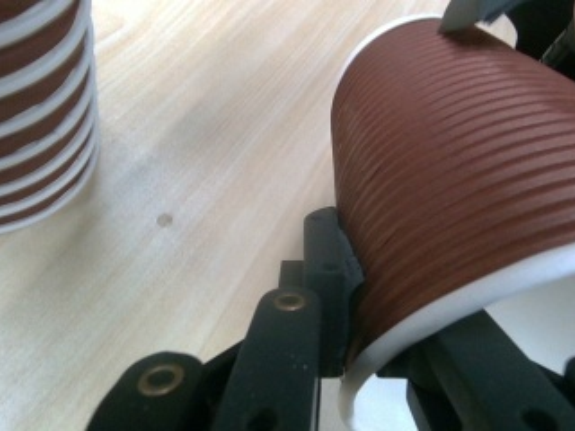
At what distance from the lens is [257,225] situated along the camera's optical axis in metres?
0.189

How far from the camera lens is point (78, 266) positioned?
15.4 cm

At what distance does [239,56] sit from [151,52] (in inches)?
1.93

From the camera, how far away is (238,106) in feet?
0.699

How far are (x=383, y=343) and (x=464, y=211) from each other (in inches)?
1.07

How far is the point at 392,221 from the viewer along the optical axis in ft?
0.250

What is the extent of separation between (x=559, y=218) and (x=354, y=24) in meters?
0.270

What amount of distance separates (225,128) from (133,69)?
53 millimetres

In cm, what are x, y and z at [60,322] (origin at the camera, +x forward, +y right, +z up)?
(14.5, -8.2, -3.9)

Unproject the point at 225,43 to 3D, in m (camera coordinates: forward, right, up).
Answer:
(0.228, -0.036, 0.100)

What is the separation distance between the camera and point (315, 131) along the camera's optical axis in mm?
227

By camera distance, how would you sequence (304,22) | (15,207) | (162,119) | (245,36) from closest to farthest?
(15,207) < (162,119) < (245,36) < (304,22)

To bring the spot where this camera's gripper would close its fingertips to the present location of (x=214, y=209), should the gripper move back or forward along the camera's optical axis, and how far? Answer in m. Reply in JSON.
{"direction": "forward", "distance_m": 0.071}

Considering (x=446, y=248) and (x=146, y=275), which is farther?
(x=146, y=275)

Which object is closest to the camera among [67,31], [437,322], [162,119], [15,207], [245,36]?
[437,322]

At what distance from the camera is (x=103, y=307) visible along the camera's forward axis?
5.96 inches

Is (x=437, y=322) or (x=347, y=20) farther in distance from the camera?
(x=347, y=20)

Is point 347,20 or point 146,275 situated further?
point 347,20

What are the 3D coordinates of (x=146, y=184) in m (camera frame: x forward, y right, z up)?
(0.177, -0.062, 0.014)

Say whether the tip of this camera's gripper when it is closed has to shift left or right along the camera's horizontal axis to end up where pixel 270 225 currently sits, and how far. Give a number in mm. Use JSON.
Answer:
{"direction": "left", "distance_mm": 24}

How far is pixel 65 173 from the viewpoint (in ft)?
0.484

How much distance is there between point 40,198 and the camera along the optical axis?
5.61 inches

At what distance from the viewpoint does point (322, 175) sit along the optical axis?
0.709 ft

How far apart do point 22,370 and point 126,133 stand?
10.3 cm

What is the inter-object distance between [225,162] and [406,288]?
0.144 metres

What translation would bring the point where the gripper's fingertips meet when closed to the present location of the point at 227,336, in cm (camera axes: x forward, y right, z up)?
(5.0, -4.1, -4.3)

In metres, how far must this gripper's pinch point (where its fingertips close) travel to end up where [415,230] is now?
0.043
